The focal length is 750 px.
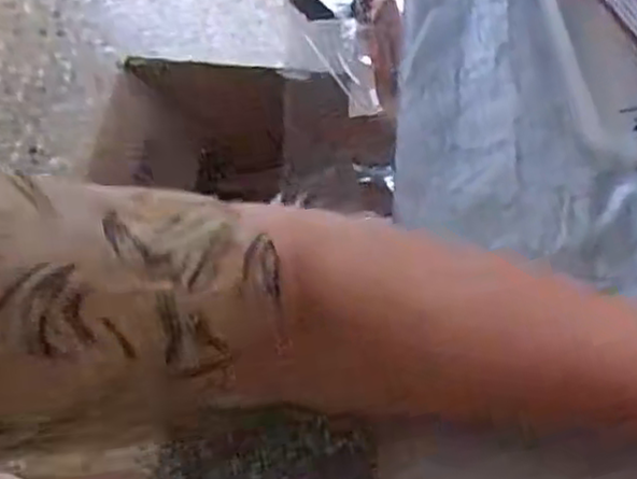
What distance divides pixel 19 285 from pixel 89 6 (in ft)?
4.653

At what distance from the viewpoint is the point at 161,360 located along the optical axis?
0.874 ft

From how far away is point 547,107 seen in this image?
1.309 ft

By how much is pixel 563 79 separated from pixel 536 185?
0.076 metres

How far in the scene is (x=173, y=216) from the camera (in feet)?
0.914

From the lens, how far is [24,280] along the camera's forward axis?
235mm

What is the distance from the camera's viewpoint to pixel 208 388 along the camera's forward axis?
281 millimetres

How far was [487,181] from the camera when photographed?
38.5cm

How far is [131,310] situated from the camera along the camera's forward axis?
0.252 metres

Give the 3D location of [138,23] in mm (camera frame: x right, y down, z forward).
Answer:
(-322, -409, 1522)

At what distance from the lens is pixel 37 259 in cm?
23.8

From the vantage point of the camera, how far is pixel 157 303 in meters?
0.257

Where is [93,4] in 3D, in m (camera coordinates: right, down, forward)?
(-0.405, -0.443, 1.539)

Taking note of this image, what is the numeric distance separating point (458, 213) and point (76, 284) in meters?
0.203

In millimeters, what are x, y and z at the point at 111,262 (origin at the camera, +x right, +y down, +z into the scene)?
(-60, 7, 248)
